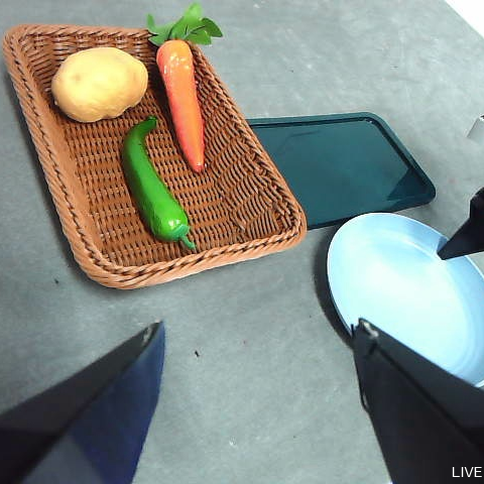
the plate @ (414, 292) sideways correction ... right 0.16 m
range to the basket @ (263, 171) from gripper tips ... 0.31 m
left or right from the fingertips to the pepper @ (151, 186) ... left
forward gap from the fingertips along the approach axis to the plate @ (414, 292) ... 0.32 m
